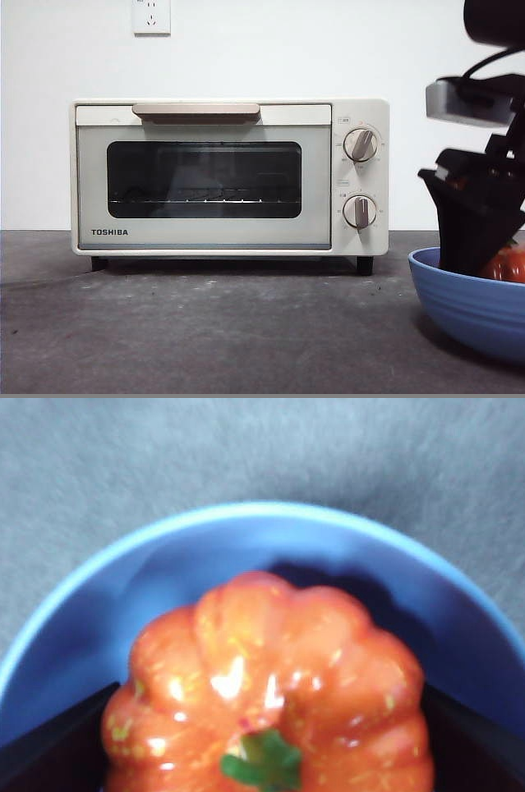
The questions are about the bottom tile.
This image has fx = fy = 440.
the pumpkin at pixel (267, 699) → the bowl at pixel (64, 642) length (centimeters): 6
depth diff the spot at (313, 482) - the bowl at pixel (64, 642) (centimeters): 4
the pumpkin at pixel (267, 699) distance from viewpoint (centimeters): 9
